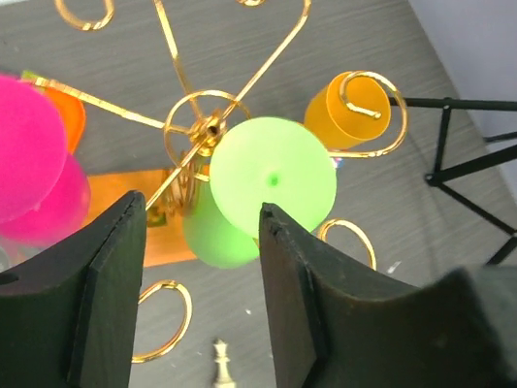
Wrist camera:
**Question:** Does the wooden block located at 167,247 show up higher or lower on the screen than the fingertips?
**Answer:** In the photo, the wooden block located at 167,247 appears lower than the fingertips.

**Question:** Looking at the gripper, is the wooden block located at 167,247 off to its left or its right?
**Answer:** Left for the wooden block located at 167,247.

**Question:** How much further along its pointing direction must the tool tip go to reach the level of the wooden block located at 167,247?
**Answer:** 16.8 cm in the pointing direction.

